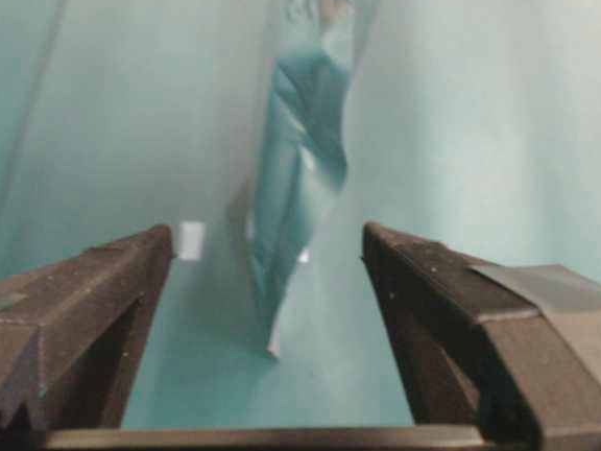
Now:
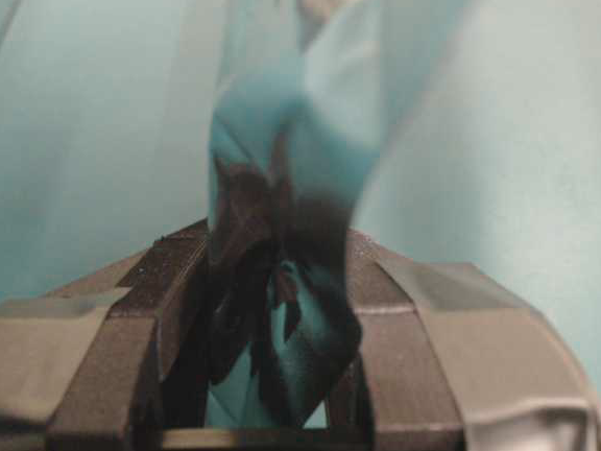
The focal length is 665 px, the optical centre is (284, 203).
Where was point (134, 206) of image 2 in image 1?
[188, 198]
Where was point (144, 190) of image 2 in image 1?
[194, 188]
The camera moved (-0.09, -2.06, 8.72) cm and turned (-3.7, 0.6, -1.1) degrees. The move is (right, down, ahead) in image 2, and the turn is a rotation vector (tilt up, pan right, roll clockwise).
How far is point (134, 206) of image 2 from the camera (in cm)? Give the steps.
In image 1: (188, 198)
Lens distortion: small
Without the rotation = (188, 198) rotated by (3.7, -0.6, 1.1) degrees = (181, 153)
Parallax in y = 153 - 206 = -53 px
Pixels from centre = 153 - 203 = -50 px
Depth = (focal length * move down - pixels from centre * move ahead) / parallax = (665 * (-2.06) - (-50) * 8.72) / (-53) = (-1369.9 - (-436)) / (-53) = -933.9 / (-53) = 17.6 cm
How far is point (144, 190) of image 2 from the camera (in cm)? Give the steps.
In image 1: (194, 188)
Lens distortion: small
Without the rotation = (194, 188) rotated by (3.7, -0.6, 1.1) degrees = (187, 143)
Parallax in y = 143 - 190 = -47 px
Pixels from centre = 143 - 203 = -60 px
Depth = (focal length * move down - pixels from centre * move ahead) / parallax = (665 * (-2.06) - (-60) * 8.72) / (-47) = (-1369.9 - (-523.2)) / (-47) = -846.7 / (-47) = 18.0 cm
